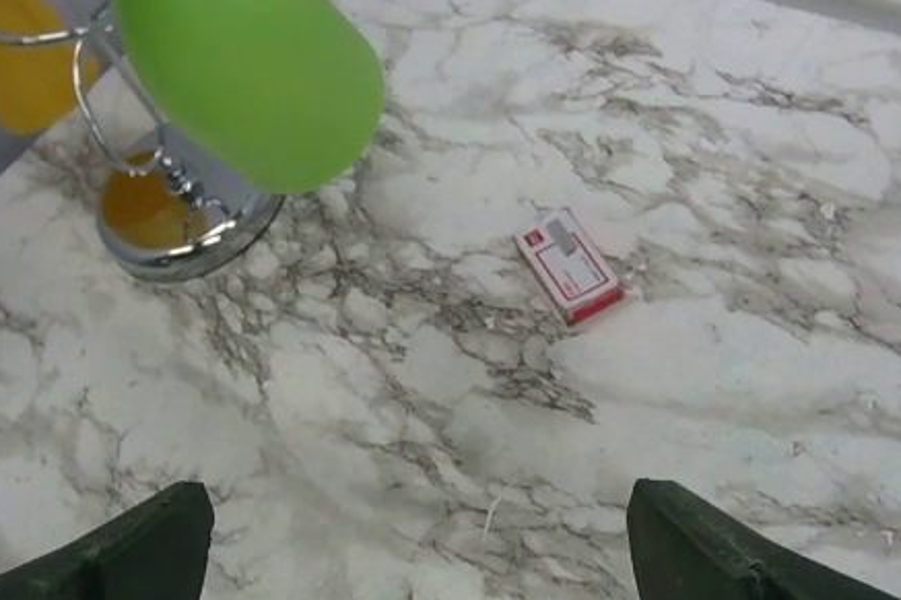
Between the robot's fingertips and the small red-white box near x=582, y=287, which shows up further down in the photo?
The robot's fingertips are further down in the photo.

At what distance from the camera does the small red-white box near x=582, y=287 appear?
About 0.463 m from the camera.

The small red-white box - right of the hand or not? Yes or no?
Yes.

